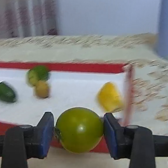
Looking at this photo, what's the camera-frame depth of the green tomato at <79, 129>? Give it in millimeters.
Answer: 122 mm.
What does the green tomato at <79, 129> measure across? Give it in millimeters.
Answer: 29 mm.
